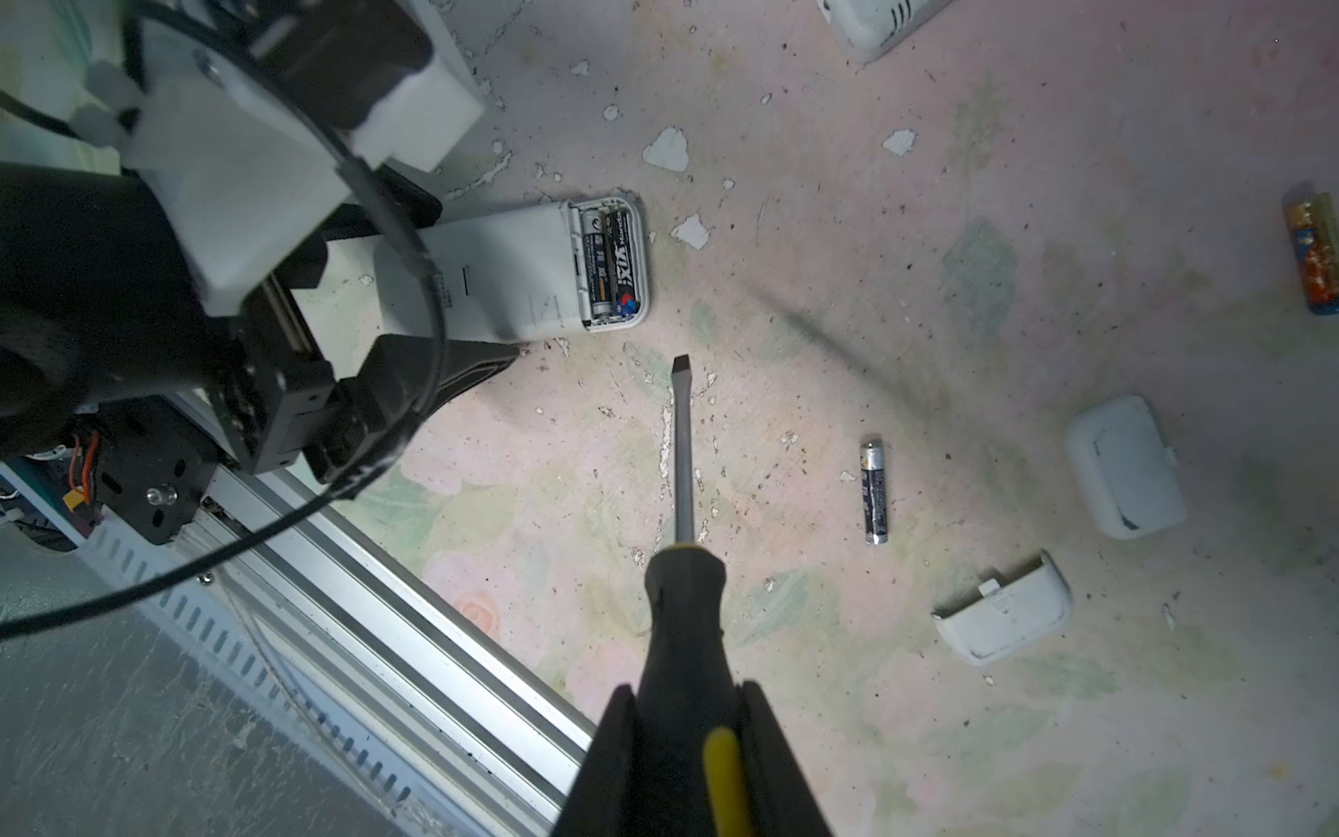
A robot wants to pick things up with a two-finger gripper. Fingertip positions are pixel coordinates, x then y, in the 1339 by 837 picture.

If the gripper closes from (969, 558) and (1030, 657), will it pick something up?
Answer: Yes

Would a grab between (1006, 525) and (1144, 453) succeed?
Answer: No

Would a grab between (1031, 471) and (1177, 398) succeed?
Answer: Yes

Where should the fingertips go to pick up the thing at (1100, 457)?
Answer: [[1096, 385], [1140, 548]]

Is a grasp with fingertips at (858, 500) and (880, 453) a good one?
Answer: No

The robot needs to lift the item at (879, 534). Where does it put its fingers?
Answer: [[837, 493], [905, 490]]

